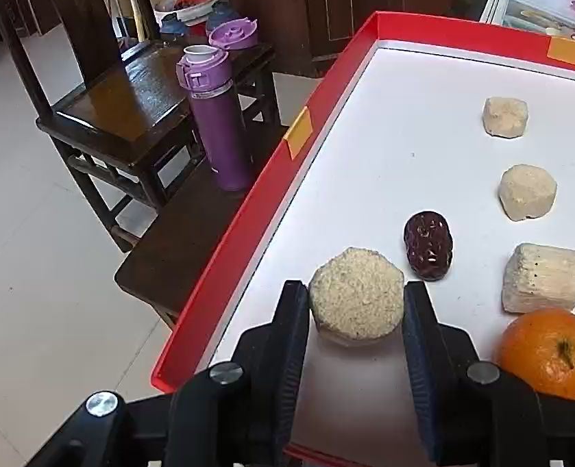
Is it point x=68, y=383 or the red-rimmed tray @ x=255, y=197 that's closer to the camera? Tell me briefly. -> Pretty sure it's the red-rimmed tray @ x=255, y=197.
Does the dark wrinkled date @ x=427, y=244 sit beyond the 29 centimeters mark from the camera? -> no
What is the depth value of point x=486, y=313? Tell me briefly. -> About 14.0 centimeters from the camera.
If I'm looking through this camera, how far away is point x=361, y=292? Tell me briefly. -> It's 11.5 centimeters away.
